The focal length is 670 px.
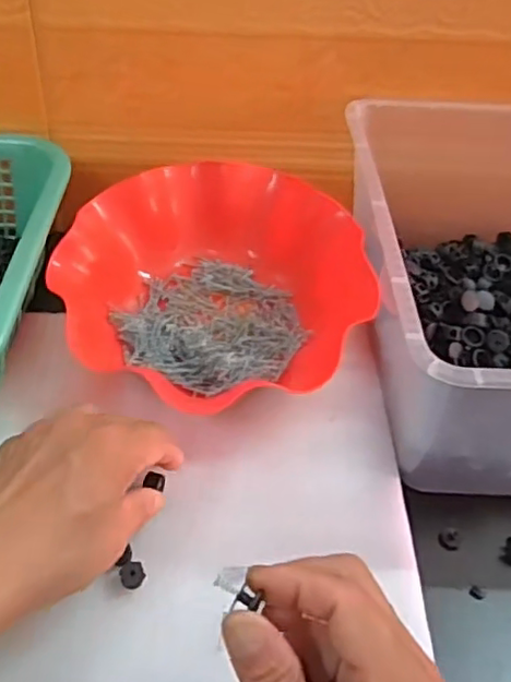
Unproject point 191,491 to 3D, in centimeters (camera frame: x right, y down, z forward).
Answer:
(-4.1, 9.5, 43.0)

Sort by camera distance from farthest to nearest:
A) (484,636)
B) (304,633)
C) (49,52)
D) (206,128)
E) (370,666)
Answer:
1. (206,128)
2. (49,52)
3. (484,636)
4. (304,633)
5. (370,666)

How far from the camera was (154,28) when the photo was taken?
48.6 cm

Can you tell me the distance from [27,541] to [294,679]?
12.7cm

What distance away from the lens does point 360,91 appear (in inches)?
21.51

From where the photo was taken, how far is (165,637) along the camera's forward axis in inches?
14.57

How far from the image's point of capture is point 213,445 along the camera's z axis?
0.456 metres

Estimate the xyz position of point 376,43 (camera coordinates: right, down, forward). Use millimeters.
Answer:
(96, -237, 519)

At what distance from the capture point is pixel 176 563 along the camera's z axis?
395mm

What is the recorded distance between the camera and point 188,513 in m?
0.420

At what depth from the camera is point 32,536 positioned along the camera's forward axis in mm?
301

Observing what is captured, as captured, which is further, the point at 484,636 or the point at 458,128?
the point at 458,128

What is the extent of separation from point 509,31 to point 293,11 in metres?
0.171

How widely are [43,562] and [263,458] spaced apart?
181 mm

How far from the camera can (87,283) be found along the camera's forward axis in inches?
20.03

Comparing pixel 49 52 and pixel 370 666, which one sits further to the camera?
pixel 49 52

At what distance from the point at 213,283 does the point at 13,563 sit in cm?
28.6

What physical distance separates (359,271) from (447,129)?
0.160 meters

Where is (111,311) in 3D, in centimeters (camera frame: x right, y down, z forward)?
(-10.9, -2.2, 49.8)

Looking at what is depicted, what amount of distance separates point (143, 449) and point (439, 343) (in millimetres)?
258

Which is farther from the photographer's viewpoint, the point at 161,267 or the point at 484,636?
the point at 161,267

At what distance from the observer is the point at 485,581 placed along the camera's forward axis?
41.4 cm

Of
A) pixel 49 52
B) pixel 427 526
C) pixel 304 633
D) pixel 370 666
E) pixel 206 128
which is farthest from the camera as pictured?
pixel 206 128
